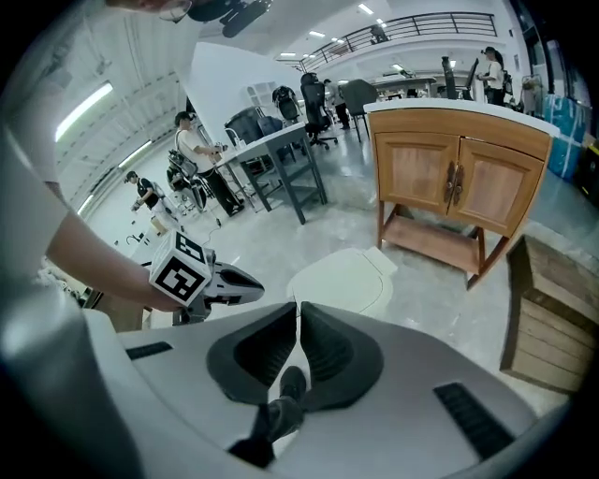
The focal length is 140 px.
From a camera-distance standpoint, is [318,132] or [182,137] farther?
[318,132]

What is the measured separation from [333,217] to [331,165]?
58.8 centimetres

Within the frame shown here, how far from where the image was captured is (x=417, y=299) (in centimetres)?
55.6

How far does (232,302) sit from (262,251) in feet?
3.418

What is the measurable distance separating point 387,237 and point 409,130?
557 mm

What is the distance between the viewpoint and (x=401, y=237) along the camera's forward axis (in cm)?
69.2

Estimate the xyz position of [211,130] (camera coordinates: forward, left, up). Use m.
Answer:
(1.769, 1.464, 1.748)

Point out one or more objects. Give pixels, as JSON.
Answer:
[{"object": "wooden cabinet", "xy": [459, 182]}, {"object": "lid", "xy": [342, 279]}]

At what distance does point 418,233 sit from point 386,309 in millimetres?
457

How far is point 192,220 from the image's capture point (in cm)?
297.8

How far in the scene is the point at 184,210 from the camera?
13.421 ft

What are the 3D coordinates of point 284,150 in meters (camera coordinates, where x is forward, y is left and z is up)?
(2.311, 0.289, 1.563)

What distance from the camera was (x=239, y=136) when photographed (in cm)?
185.8

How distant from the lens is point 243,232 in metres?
1.593

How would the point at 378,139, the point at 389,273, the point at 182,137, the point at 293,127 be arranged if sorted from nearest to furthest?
1. the point at 389,273
2. the point at 378,139
3. the point at 293,127
4. the point at 182,137

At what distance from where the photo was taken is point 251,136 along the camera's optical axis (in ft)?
6.061

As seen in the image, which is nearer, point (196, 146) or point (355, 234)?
point (355, 234)

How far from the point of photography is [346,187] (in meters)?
1.123
